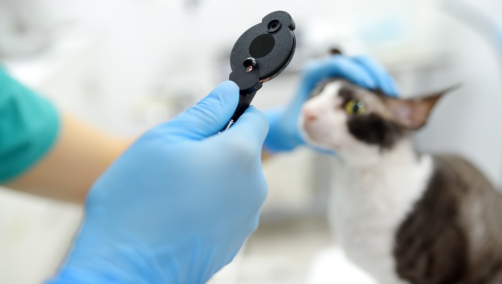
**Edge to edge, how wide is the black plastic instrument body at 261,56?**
3.6 cm

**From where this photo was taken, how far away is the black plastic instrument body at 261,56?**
37.6 cm

